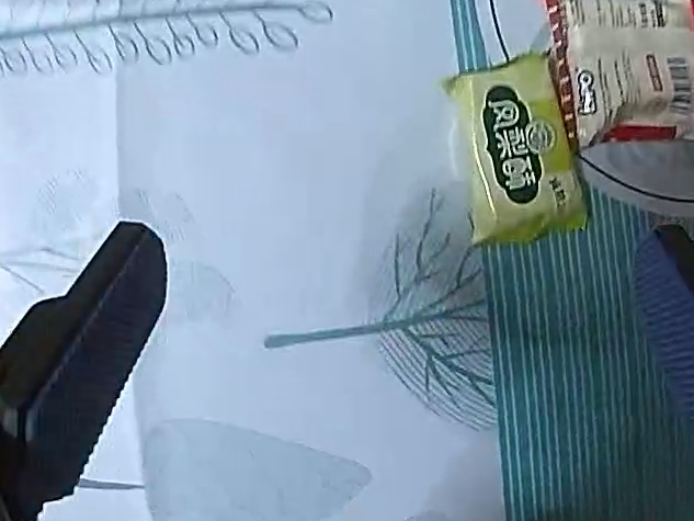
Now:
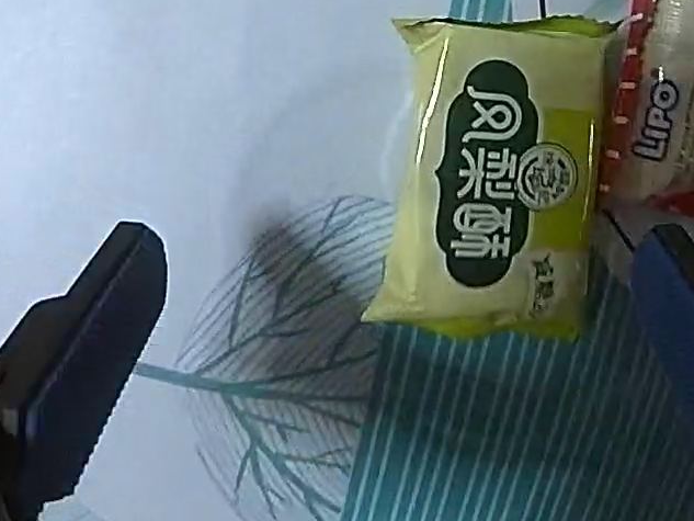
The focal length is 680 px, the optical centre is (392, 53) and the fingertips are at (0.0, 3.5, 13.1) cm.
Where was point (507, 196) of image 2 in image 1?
[524, 151]
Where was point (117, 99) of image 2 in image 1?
[290, 176]
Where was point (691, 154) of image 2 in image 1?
[609, 104]
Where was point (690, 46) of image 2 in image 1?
[590, 50]
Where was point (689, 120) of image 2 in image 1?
[602, 87]
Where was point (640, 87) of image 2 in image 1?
[571, 78]
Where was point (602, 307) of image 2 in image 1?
[593, 204]
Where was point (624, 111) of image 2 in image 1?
[567, 93]
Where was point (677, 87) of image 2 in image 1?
[590, 73]
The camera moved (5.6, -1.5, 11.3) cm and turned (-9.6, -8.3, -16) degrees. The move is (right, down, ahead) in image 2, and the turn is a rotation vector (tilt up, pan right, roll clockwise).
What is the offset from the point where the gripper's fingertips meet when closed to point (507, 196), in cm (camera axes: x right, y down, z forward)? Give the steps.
In image 1: (524, 151)
Lens distortion: small
Corrected for the turn = (524, 151) rotated by (9.6, 8.3, 16) degrees = (609, 86)
Disparity in y = 86 - 196 = -110 px
Pixels from centre = 86 - 53 = 33 px
Depth = (focal length * move down - pixels from centre * move ahead) / disparity = (680 * (-1.5) - 33 * 11.3) / (-110) = (-1020 - 372.9) / (-110) = -1392.9 / (-110) = 12.7 cm
Right of the camera = (x - centre x) * depth / focal length = (507 - 392) * 12.7 / 680 = 2.1 cm
Down from the camera = (y - centre y) * depth / focal length = (196 - 53) * 12.7 / 680 = 2.7 cm
Offset = (right, down, depth) - fingertips = (2.1, 2.7, 12.7) - (0.0, 3.5, 13.1) = (2.1, -0.8, -0.4) cm
If I closed now, would that point be between the fingertips? maybe
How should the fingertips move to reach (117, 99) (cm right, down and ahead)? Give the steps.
In image 1: (290, 176)
Lens distortion: significant, but it mostly cancels in the depth
Corrected for the turn = (290, 176) rotated by (9.6, 8.3, 16) degrees = (375, 43)
Disparity in x = 375 - 117 = 258 px
Pixels from centre = 375 - 392 = -17 px
Depth = (focal length * move right - pixels from centre * move ahead) / disparity = (680 * 5.6 - (-17) * 11.3) / 258 = (3808 - (-192.1)) / 258 = 4000.1 / 258 = 15.5 cm
Right of the camera ~ -6.7 cm
Down from the camera ~ 1.1 cm
Offset = (right, down, depth) - fingertips = (-6.7, 1.1, 15.5) - (0.0, 3.5, 13.1) = (-6.7, -2.4, 2.4) cm
If I closed now, would that point be between the fingertips? no
